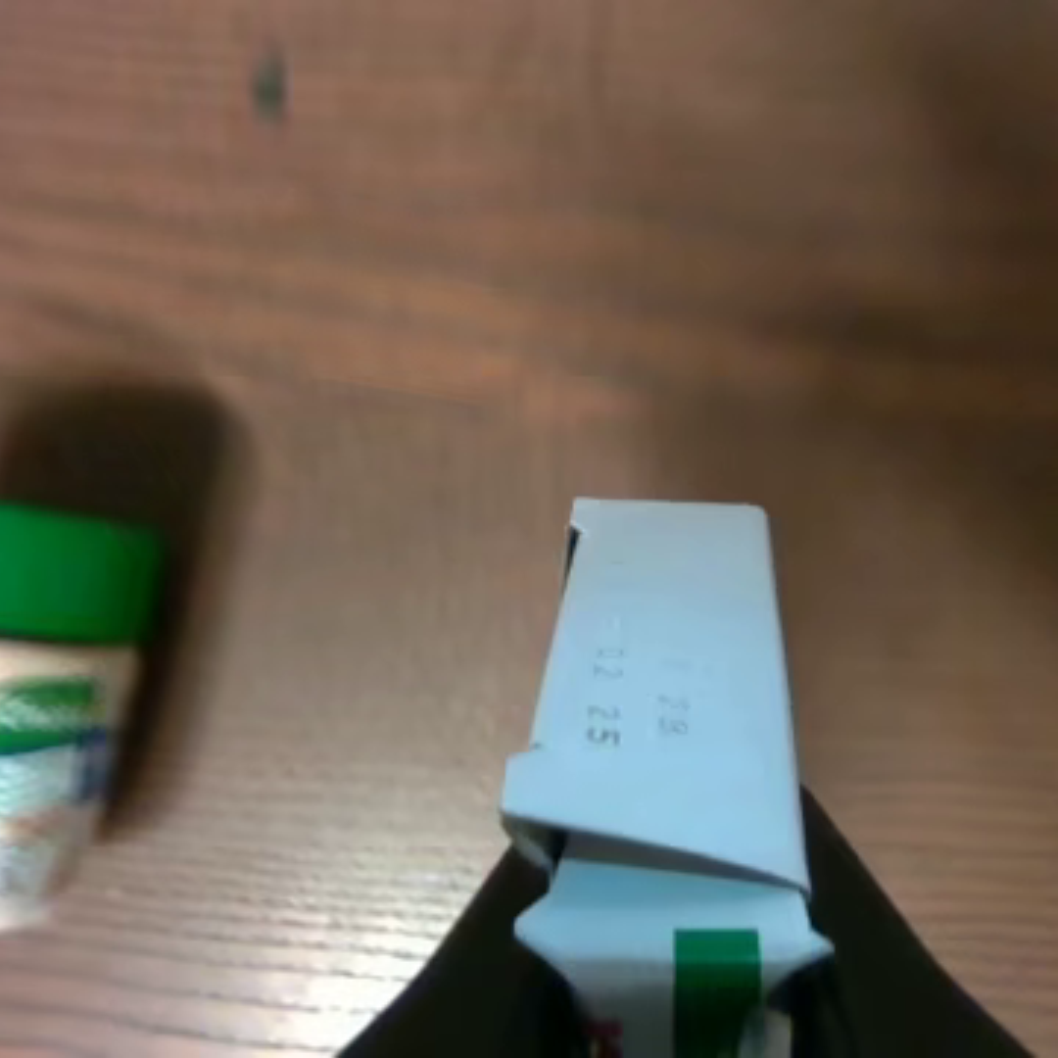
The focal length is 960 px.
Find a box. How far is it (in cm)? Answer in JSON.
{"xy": [653, 783], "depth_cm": 7.8}
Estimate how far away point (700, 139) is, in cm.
24.5
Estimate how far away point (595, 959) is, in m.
0.066
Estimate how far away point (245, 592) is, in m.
0.233
